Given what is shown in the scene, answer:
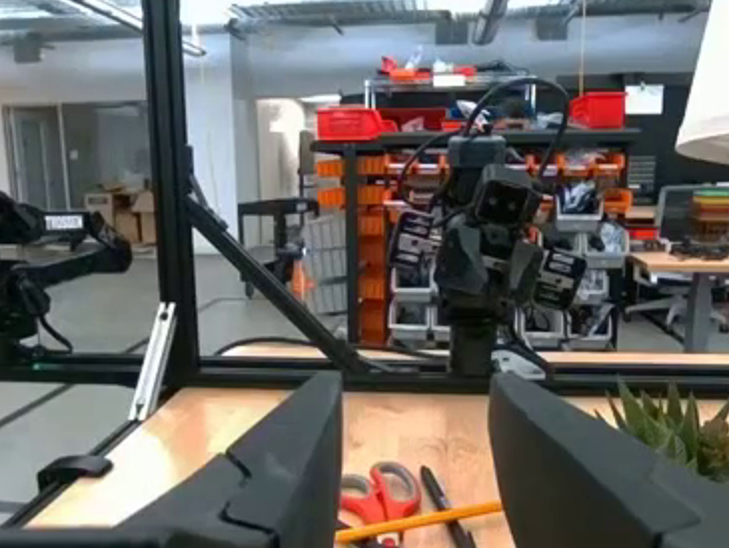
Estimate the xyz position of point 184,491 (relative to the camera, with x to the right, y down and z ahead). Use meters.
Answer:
(-0.018, 0.022, 0.065)

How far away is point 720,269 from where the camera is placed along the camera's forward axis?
7.020 ft

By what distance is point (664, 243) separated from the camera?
2502mm

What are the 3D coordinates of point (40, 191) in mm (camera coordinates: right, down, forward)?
(-2677, -685, 5257)

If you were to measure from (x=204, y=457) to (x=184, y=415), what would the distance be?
0.371 ft

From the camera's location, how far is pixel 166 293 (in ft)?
2.524

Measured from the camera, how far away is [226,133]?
516.1 centimetres

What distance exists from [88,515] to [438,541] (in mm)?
273

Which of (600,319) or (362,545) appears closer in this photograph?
(362,545)

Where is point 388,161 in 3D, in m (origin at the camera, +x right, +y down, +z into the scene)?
(0.097, -0.459, 2.641)

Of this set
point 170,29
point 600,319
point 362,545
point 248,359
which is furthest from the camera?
point 600,319

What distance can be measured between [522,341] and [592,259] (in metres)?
1.525

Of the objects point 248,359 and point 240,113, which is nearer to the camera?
point 248,359

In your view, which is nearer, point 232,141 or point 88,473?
point 88,473

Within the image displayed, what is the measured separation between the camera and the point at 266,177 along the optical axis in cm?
529.2

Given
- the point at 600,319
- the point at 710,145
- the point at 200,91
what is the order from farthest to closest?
the point at 200,91
the point at 600,319
the point at 710,145

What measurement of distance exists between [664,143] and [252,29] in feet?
10.510

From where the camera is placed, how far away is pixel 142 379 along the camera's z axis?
72.6cm

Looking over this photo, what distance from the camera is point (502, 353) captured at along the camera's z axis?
785mm

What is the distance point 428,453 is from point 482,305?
20.9 cm

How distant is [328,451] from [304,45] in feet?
18.025

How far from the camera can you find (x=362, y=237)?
2698 millimetres

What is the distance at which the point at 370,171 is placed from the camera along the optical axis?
2.656 m
